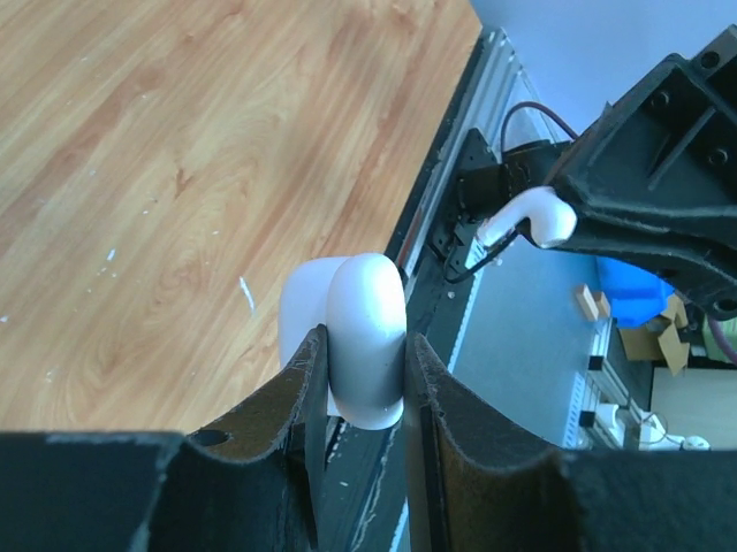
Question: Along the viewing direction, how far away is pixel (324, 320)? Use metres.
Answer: 0.156

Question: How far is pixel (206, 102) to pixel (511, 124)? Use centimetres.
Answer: 51.8

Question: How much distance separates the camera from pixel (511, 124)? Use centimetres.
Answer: 76.1

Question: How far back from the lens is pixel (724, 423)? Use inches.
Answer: 137.8

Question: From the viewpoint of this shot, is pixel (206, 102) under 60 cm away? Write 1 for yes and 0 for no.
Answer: 1

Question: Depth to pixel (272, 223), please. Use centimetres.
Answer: 42.3

